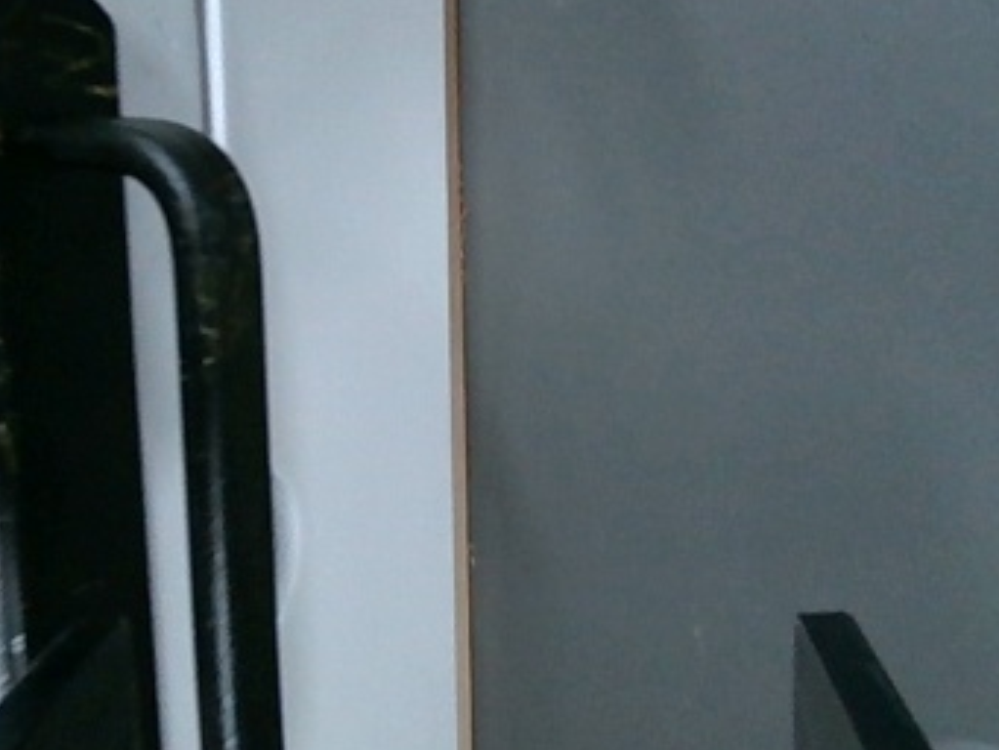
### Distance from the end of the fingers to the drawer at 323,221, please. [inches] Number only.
4

